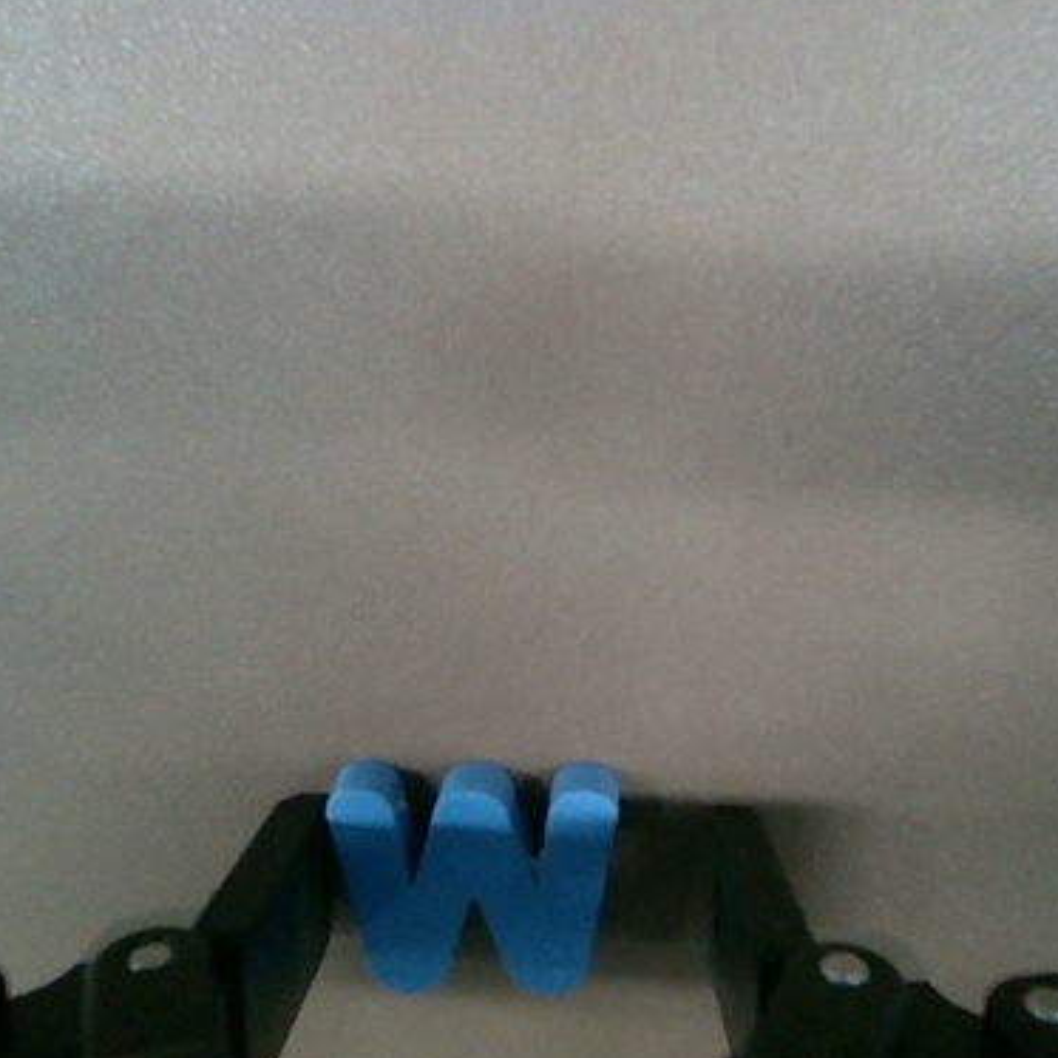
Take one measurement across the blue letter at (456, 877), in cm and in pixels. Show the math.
Real size ≈ 3.4 cm
Edges: (343, 876), (604, 879)
Size in pixels = √((604 − 343)² + (879 − 876)²) = 261 px
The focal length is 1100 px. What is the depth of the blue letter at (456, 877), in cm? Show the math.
Depth = focal length × real size ÷ size in pixels = 1100 × 3.4 ÷ 261 = 14.3 cm
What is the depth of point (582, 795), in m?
0.141
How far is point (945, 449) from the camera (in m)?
0.137
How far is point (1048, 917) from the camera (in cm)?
15.1
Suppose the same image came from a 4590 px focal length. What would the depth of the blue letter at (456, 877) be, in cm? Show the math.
Depth = focal length × real size ÷ size in pixels = 4590 × 3.4 ÷ 261 = 59.8 cm
